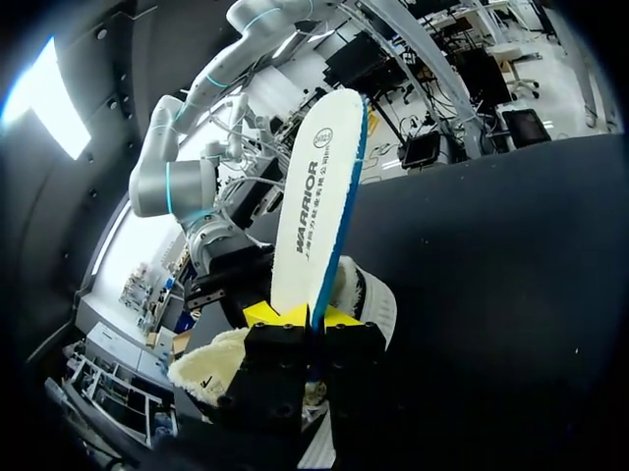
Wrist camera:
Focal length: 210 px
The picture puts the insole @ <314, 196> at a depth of ten centimetres.
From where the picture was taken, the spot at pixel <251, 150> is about one hundred ninety-two centimetres away.
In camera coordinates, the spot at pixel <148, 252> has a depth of three hundred thirty-eight centimetres.
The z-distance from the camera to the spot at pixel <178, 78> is two hundred sixty-two centimetres.
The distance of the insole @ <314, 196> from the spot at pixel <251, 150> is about two hundred eight centimetres.
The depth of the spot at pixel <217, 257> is twenty centimetres.
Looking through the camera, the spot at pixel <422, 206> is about nineteen centimetres away.
